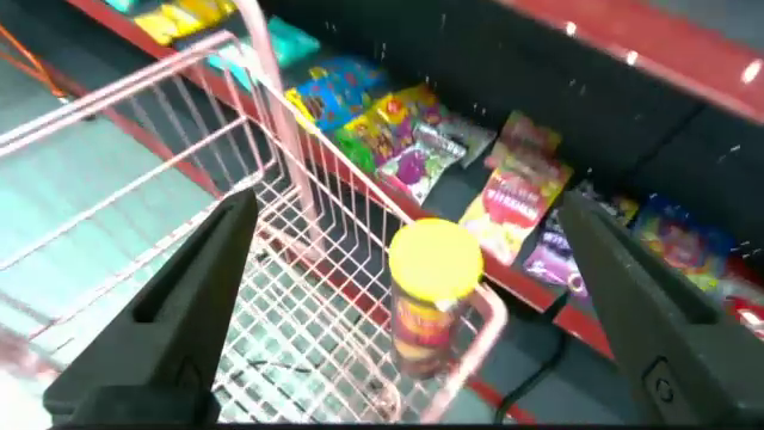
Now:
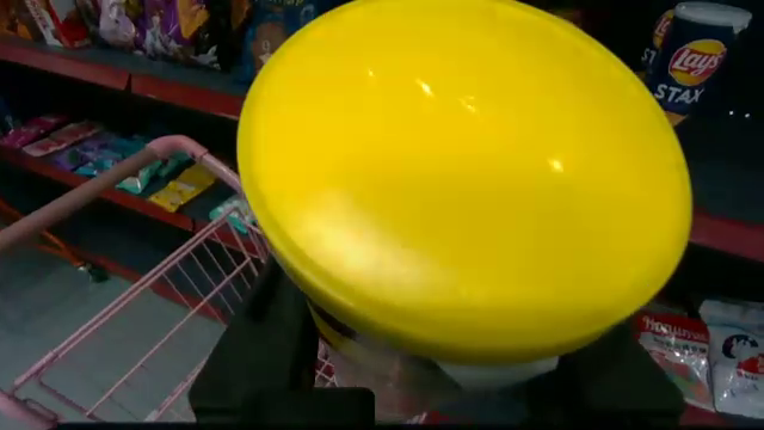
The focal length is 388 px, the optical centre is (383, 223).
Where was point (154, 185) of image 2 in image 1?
[144, 5]
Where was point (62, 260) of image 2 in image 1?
[39, 85]
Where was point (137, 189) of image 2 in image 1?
[122, 5]
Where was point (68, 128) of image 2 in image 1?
out of view
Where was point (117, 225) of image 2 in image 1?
[107, 57]
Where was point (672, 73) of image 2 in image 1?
out of view
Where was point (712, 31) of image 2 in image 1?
out of view
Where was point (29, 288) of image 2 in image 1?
[2, 109]
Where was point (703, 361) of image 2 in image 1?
out of view
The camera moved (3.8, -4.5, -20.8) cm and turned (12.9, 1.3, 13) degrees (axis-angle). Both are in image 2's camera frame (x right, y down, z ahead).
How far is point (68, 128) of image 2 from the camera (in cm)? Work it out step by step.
Same point in image 1: out of view, so can't triangulate
Depth ~ 136.1 cm
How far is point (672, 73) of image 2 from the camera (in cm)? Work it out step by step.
Same point in image 1: out of view, so can't triangulate
Depth ~ 45.8 cm
